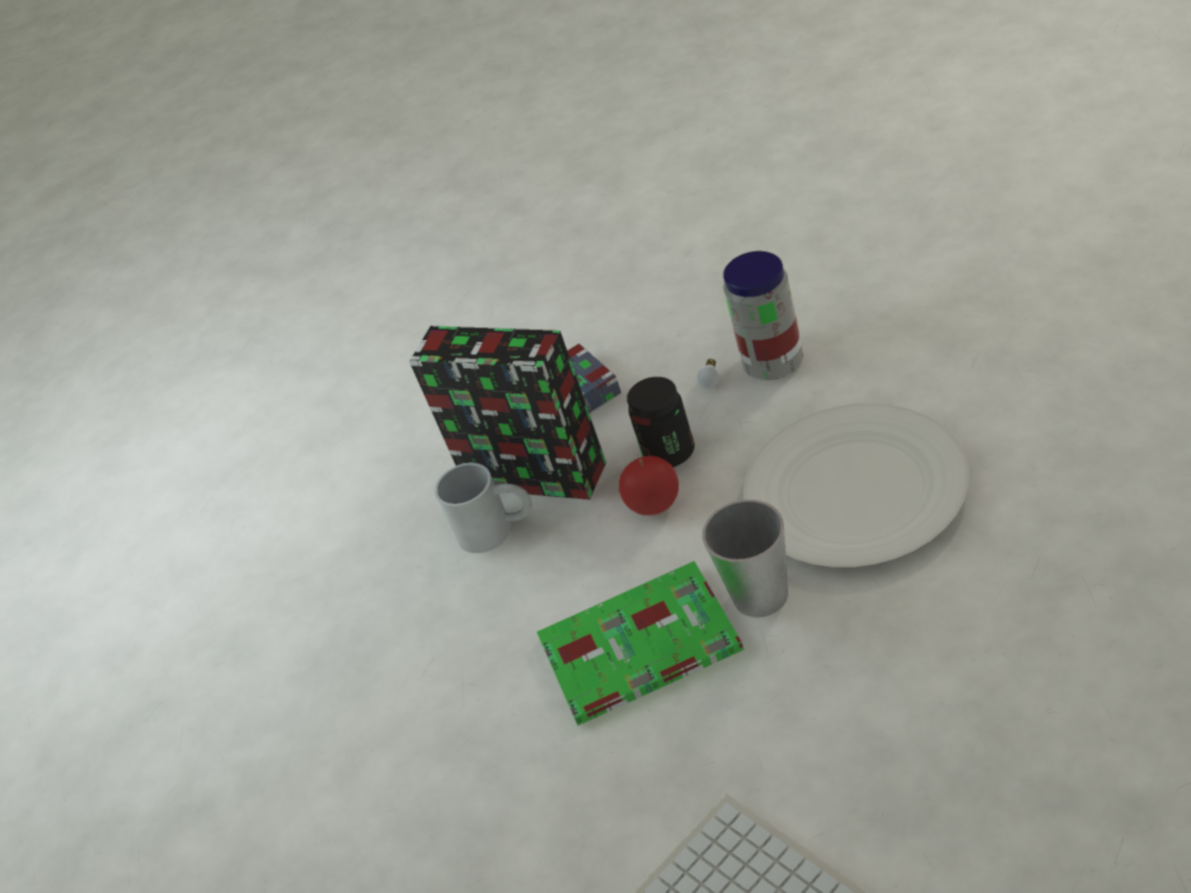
Taking depth into account, the point at (822, 379) and the jar at pixel (762, 315) are 0.12 m apart.
The depth of the mug at pixel (481, 513) is 1.64 m.
Measured from the camera, the cup at pixel (745, 539) is 1.52 m away.
The camera is separated from the bulb at pixel (708, 375) by 1.76 m.
